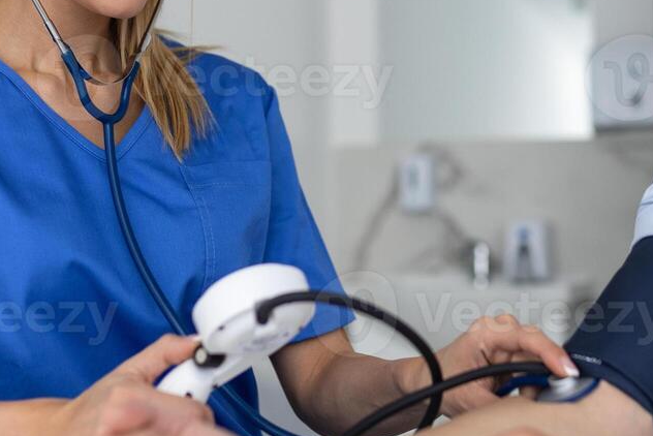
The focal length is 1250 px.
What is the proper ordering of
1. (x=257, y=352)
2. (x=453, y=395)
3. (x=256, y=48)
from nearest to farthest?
(x=257, y=352) → (x=453, y=395) → (x=256, y=48)

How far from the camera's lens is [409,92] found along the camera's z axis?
145 inches

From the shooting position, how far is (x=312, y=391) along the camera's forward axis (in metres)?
1.34

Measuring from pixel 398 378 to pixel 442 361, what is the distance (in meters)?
0.10

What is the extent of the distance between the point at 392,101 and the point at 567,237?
0.66 metres

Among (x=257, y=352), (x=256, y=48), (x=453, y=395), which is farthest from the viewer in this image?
(x=256, y=48)

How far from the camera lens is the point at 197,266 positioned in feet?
4.13

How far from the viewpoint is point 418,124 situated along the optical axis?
3.64 metres

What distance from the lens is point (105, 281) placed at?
1.17m

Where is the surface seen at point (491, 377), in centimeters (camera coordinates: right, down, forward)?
(14, 13, 105)

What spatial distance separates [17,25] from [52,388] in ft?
1.25

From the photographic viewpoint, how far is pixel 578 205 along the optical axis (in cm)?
350

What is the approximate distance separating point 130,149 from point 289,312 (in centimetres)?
48

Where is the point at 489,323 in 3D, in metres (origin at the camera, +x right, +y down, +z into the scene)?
(0.14, 0.09, 1.07)

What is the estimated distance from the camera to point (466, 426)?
93 centimetres

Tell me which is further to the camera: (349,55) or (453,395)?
(349,55)

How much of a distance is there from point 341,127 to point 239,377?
2496 millimetres

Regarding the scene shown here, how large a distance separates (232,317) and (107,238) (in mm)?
408

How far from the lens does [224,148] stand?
1.34m

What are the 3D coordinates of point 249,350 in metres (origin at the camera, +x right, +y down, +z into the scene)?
(-0.05, 0.09, 0.88)

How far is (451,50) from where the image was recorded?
3587 millimetres

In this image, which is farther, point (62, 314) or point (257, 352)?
point (62, 314)
